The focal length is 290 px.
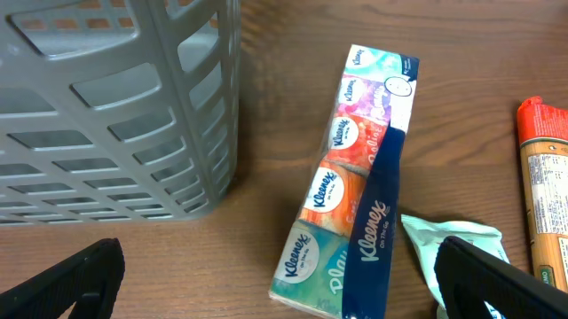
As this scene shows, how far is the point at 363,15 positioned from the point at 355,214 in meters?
0.346

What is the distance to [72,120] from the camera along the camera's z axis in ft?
0.318

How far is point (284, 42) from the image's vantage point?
1.297ft

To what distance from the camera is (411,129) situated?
320 millimetres

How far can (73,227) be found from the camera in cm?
25.9

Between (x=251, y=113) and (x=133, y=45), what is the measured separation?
0.249 metres

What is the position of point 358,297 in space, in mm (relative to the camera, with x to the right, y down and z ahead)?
(49, 88, 181)

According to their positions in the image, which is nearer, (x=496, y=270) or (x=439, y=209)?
(x=496, y=270)

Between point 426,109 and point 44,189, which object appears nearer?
point 44,189

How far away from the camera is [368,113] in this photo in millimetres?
253

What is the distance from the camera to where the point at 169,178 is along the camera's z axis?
0.516 ft

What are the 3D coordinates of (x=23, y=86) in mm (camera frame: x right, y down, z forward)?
(-73, -20, 81)

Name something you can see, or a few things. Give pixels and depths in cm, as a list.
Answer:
- pale green packet [429,239]: 22.2 cm
- Kleenex tissue pack [355,178]: 22.1 cm

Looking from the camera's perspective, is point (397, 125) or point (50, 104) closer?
point (50, 104)

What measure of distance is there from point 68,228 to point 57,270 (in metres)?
0.235

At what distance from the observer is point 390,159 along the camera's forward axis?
0.229 m

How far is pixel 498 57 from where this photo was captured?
1.264 ft

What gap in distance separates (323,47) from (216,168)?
10.87 inches
